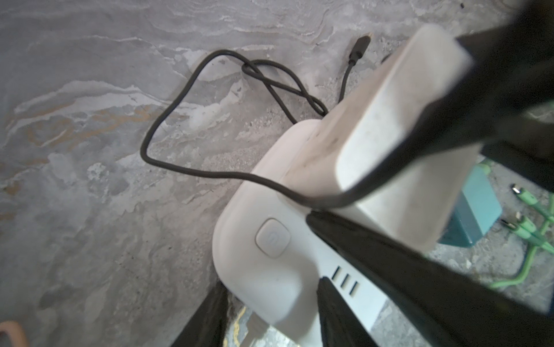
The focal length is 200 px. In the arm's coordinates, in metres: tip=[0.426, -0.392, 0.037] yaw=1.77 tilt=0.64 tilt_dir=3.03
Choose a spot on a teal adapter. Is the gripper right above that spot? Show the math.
Teal adapter: pixel (473, 216)
Going straight down, the gripper lands at: (270, 289)
Error right in the image ≈ 0.144 m
Error up in the image ≈ 0.031 m
Image right, in the arm's axes = (cos(yaw), sin(yaw)) = (cos(1.77), sin(1.77)) = (-0.198, 0.980)
Image up, in the arm's axes = (-sin(yaw), cos(yaw)) = (-0.980, -0.198)
Move = error right × image right + error up × image up = 0.144 × (-0.198, 0.980) + 0.031 × (-0.980, -0.198) = (-0.059, 0.135) m
New position = tip + move = (0.426, -0.392) + (-0.059, 0.135) = (0.367, -0.257) m
Distance to move = √((-0.059)² + 0.135²) = 0.147 m
Lined up (within 0.02 m)? 0.147 ≥ 0.02, so no
